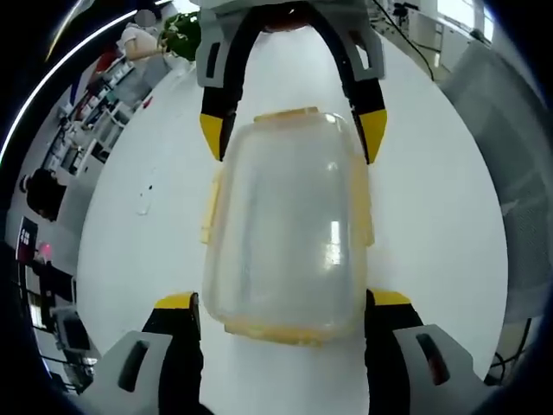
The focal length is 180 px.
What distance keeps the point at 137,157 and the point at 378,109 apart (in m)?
0.543

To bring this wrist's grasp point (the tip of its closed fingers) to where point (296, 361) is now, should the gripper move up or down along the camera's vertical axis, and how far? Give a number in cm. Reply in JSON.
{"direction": "down", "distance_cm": 10.0}

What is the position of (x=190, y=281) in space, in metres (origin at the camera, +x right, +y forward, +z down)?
(-0.113, 0.196, 0.091)

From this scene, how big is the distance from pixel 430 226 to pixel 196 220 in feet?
0.927

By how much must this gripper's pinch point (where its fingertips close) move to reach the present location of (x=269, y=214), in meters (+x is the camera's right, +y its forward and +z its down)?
(-0.007, 0.024, -0.045)

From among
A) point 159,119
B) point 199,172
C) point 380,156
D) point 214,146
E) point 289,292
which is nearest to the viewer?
point 289,292

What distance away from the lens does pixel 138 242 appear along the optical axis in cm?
25.1

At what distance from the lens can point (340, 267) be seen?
0.119 metres

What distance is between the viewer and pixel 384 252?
0.501ft

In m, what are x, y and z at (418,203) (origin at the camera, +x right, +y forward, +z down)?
(0.149, 0.158, -0.005)

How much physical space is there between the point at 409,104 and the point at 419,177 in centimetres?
14.8

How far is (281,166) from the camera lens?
0.162m

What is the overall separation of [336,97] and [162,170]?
0.344 m

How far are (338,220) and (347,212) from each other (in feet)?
0.034

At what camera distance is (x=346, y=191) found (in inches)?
5.50

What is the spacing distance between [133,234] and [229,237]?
0.265m

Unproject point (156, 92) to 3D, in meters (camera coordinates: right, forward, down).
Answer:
(-0.661, 0.659, -0.615)

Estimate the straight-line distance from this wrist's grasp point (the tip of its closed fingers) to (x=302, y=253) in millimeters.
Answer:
26

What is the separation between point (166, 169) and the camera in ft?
0.971

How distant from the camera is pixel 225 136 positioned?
0.447ft

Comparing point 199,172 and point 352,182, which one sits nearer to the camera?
point 352,182

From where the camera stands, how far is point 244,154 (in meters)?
0.177

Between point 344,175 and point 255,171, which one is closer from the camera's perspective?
point 344,175

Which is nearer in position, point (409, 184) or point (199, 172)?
point (409, 184)

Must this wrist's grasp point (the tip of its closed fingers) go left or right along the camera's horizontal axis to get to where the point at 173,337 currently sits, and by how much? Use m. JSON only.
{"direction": "left", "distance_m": 0.043}

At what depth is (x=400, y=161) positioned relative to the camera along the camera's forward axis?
0.594ft

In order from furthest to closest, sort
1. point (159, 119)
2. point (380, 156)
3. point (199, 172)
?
point (159, 119) > point (199, 172) > point (380, 156)
